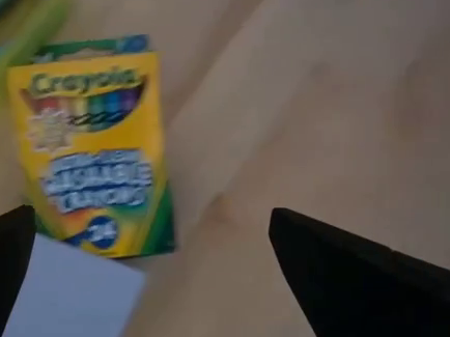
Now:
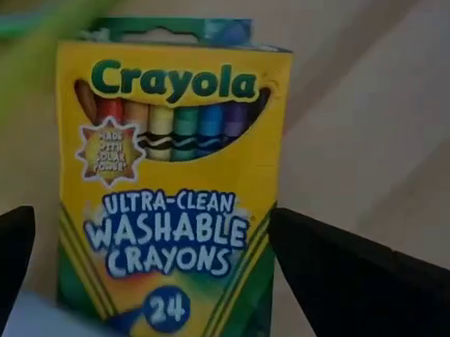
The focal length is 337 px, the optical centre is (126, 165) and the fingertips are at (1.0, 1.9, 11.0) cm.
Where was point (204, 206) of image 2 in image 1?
[119, 159]
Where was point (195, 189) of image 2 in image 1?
[110, 148]
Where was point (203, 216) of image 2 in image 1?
[119, 166]
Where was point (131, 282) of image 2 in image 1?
[75, 216]
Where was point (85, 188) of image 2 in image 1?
[37, 156]
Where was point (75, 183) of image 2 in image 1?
[29, 153]
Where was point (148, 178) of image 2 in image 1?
[78, 145]
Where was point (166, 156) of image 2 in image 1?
[86, 128]
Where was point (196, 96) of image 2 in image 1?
[99, 88]
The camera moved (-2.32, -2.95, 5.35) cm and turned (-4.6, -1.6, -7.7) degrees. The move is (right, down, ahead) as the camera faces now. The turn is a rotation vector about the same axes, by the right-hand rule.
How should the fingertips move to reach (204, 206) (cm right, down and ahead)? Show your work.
Same point in image 1: (119, 159)
Lens distortion: small
With the camera's turn undone = (119, 159) rotated by (4.6, 1.6, 7.7) degrees = (131, 132)
Disparity in y = 132 − 206 = -74 px
Pixels from centre = 132 − 165 = -33 px
Depth = (focal length × move down − pixels from centre × move ahead) / disparity = (337 × (-2.95) − (-33) × 5.35) / (-74) = (-994.15 − (-176.55)) / (-74) = -817.6 / (-74) = 11.0 cm
Right of the camera = (x − centre x) × depth / focal length = (204 − 126) × 11.0 / 337 = 2.5 cm
Down from the camera = (y − centre y) × depth / focal length = (206 − 165) × 11.0 / 337 = 1.3 cm
From the fingertips = (right, down, depth) − fingertips = (2.5, 1.3, 11.0) − (1.0, 1.9, 11.0) = (1.5, -0.6, 0.0) cm
Between the fingers? yes
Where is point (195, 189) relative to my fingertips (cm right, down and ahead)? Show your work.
Same point in image 1: (110, 148)
Lens distortion: small
With the camera's turn undone = (110, 148) rotated by (4.6, 1.6, 7.7) degrees = (124, 119)
Disparity in x = 124 − 195 = -71 px
Pixels from centre = 124 − 126 = -2 px
Depth = (focal length × move right − pixels from centre × move ahead) / disparity = (337 × (-2.32) − (-2) × 5.35) / (-71) = (-781.84 − (-10.7)) / (-71) = -771.14 / (-71) = 10.9 cm
Right of the camera = (x − centre x) × depth / focal length = (195 − 126) × 10.9 / 337 = 2.2 cm
Down from the camera = (y − centre y) × depth / focal length = (189 − 165) × 10.9 / 337 = 0.8 cm
From the fingertips = (right, down, depth) − fingertips = (2.2, 0.8, 10.9) − (1.0, 1.9, 11.0) = (1.2, -1.1, -0.1) cm
Between the fingers? maybe
